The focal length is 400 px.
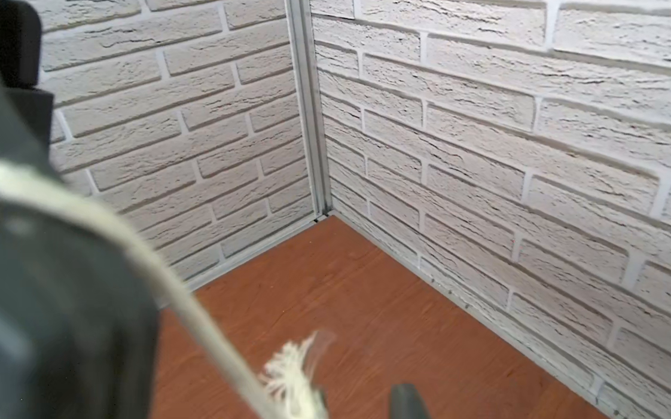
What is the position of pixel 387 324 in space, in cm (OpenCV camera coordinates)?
(8.5, 17.0, 65.6)

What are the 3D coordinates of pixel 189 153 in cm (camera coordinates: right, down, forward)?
(-26.0, -9.7, 74.1)

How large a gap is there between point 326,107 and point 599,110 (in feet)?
1.710

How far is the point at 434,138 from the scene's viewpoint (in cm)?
60.2

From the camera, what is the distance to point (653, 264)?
41.0 centimetres

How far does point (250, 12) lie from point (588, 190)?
602 millimetres

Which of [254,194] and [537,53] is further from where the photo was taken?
[254,194]

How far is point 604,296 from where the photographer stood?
0.470 m

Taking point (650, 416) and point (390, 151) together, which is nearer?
point (650, 416)

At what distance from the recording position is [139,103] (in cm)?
66.4

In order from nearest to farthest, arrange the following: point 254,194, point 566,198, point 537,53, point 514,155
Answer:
point 537,53 < point 566,198 < point 514,155 < point 254,194

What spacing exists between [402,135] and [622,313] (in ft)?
1.247

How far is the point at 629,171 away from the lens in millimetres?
392

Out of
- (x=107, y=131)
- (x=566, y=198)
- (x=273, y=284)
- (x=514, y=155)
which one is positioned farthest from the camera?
(x=273, y=284)

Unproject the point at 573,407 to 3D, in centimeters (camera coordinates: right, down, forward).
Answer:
(30.5, 23.5, 51.2)

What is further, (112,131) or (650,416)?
(112,131)

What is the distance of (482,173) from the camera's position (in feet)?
1.801

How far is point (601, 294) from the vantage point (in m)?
0.473

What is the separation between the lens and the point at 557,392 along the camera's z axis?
53.0 centimetres

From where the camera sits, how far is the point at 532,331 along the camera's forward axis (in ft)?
1.917

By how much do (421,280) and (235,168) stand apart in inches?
16.04

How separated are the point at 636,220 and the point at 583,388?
26.0 centimetres

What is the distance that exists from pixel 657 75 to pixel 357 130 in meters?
0.485
